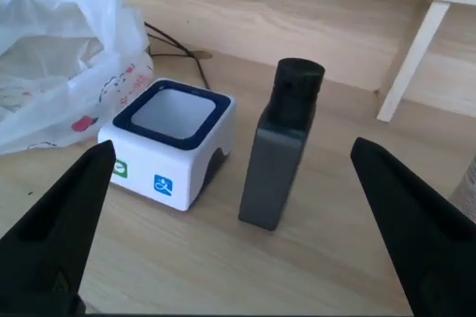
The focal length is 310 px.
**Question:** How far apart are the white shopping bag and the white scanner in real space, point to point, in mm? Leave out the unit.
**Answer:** 354

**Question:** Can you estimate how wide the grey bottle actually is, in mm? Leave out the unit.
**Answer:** 35

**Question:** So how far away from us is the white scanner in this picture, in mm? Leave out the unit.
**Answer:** 263

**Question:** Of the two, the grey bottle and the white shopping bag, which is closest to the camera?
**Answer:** grey bottle

